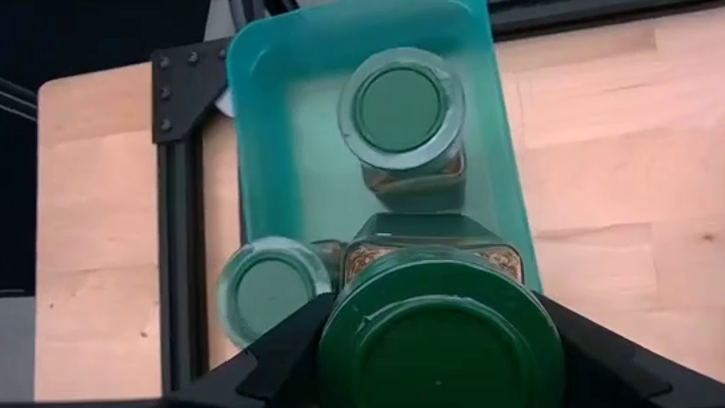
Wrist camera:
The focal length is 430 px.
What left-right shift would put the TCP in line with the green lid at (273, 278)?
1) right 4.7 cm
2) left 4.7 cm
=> 2) left 4.7 cm
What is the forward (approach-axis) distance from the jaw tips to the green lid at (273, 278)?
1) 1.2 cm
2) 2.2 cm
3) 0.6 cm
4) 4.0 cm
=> 4) 4.0 cm
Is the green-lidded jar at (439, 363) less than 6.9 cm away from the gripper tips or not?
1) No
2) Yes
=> 2) Yes
